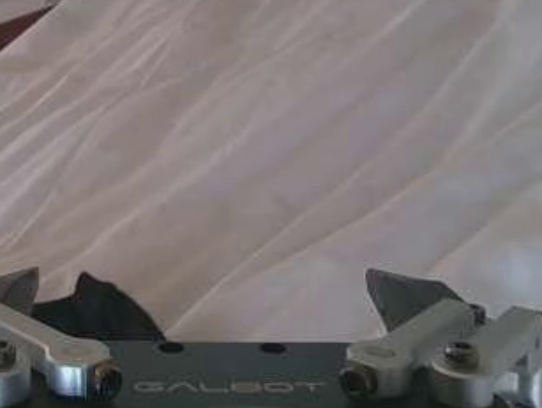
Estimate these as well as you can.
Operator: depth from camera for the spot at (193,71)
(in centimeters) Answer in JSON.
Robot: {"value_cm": 74.7}
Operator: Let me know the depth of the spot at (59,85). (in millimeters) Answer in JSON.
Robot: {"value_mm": 874}
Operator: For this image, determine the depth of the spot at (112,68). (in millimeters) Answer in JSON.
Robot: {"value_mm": 852}
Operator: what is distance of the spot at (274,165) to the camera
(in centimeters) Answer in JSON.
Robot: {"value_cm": 52.3}
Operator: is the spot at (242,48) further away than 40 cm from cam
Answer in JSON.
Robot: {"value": true}
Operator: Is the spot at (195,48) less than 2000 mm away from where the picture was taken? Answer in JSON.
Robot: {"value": true}
